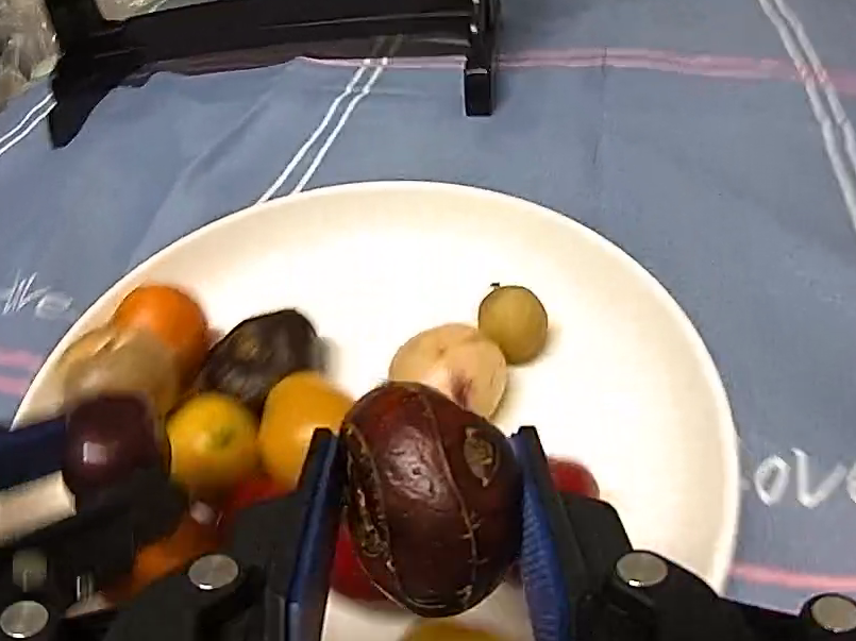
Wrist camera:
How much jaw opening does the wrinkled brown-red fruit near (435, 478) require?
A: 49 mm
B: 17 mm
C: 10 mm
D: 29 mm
D

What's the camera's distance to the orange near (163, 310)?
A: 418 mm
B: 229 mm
B

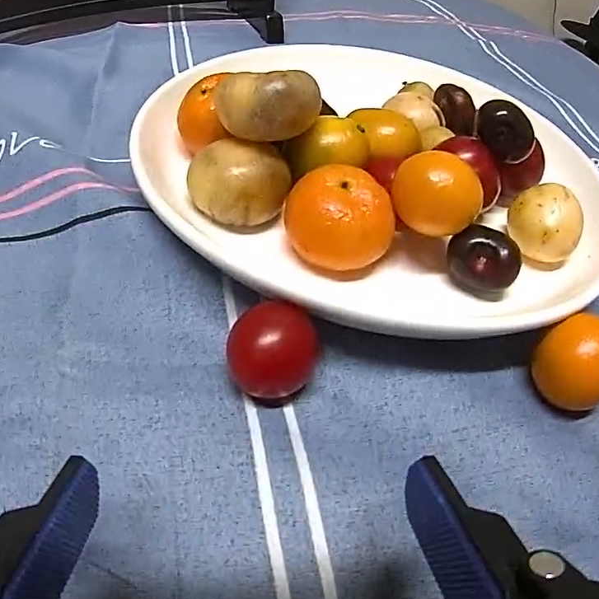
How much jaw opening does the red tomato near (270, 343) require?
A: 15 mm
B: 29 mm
B

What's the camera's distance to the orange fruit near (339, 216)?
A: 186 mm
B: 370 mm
A

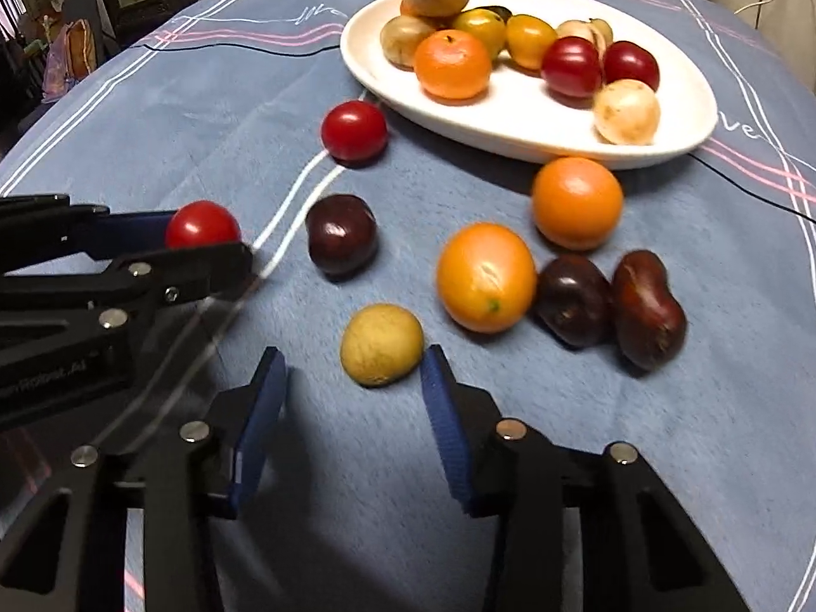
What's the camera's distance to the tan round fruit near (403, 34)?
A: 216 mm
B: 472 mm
A

